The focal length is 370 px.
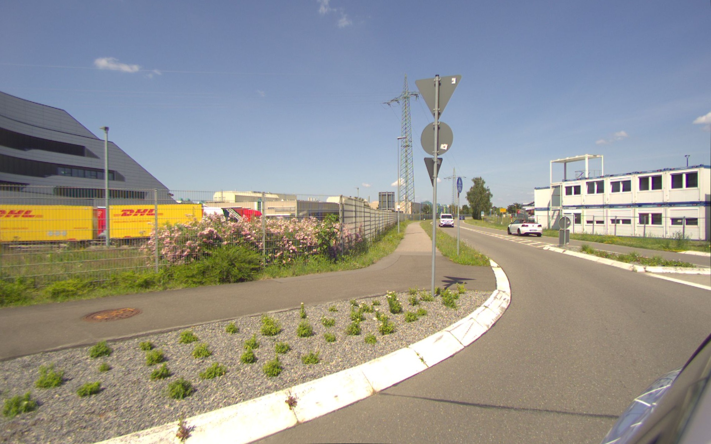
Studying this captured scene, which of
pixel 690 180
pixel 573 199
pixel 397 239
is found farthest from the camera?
pixel 573 199

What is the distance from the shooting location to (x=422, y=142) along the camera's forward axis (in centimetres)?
671

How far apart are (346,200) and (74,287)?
24.0ft

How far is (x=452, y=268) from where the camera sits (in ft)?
34.4

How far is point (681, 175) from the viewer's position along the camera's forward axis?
29905 millimetres

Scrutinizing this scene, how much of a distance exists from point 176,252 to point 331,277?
3.65 metres

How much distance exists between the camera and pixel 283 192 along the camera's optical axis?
982 cm

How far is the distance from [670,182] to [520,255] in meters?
24.8

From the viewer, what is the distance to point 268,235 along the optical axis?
9.89 meters

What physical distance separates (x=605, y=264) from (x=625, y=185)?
29482 millimetres

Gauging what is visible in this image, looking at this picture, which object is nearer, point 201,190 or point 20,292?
point 20,292

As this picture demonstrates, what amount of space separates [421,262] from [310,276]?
4.61 metres

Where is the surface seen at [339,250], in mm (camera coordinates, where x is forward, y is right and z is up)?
(11062, -346, -947)

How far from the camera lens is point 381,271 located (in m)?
9.71

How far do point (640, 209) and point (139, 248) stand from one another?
124 feet

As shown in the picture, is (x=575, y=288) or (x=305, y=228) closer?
(x=575, y=288)

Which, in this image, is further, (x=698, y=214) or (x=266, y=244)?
(x=698, y=214)

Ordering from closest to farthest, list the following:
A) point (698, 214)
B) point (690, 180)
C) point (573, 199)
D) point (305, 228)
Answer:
point (305, 228), point (698, 214), point (690, 180), point (573, 199)

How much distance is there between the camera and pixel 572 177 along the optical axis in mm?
38055

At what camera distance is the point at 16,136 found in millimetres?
61296

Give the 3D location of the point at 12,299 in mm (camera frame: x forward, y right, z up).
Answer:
(6209, -5722, -1333)

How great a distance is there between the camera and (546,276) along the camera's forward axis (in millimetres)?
9334

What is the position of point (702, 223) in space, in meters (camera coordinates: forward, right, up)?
(27.67, 26.46, -0.41)
